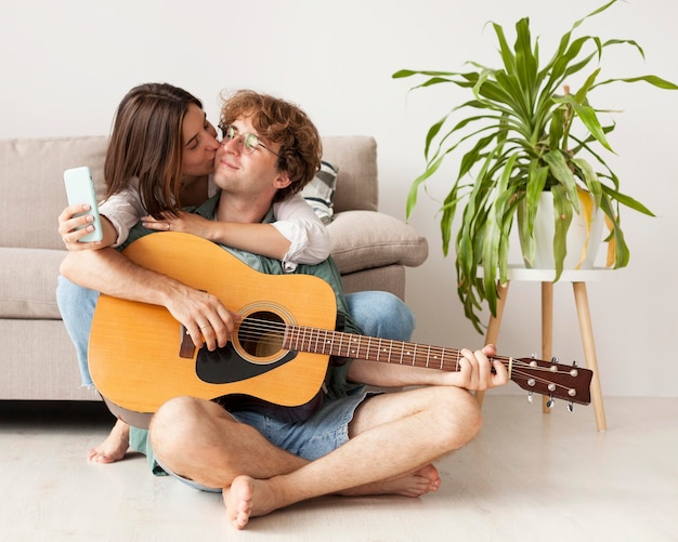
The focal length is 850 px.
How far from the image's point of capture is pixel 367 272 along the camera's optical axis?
88.4 inches

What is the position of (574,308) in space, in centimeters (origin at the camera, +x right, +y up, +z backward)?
(85, -14, -306)

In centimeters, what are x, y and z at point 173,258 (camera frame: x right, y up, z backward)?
(-31, 2, -162)

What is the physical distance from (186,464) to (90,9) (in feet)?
6.42

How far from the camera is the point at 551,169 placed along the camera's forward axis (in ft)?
7.57

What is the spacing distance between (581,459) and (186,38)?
1.89m

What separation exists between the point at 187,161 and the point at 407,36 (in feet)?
5.05

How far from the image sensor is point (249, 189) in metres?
1.74

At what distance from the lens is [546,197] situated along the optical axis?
235 cm

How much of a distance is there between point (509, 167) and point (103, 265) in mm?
1175

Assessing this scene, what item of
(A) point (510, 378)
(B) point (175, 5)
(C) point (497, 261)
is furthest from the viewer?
(B) point (175, 5)

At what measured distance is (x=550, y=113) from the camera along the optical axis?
94.7 inches

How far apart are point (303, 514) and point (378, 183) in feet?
5.65

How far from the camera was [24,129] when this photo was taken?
2.93m

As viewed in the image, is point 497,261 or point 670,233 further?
point 670,233

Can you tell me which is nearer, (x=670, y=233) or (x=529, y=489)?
(x=529, y=489)

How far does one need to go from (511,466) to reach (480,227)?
29.6 inches

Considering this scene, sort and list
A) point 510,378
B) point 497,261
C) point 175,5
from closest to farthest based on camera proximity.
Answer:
1. point 510,378
2. point 497,261
3. point 175,5

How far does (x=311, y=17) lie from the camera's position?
2.97m

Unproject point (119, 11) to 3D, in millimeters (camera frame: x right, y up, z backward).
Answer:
(-746, 884, -2896)

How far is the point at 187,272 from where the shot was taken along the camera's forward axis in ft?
5.29

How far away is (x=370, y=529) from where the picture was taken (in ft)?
4.76

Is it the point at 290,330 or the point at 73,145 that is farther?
the point at 73,145
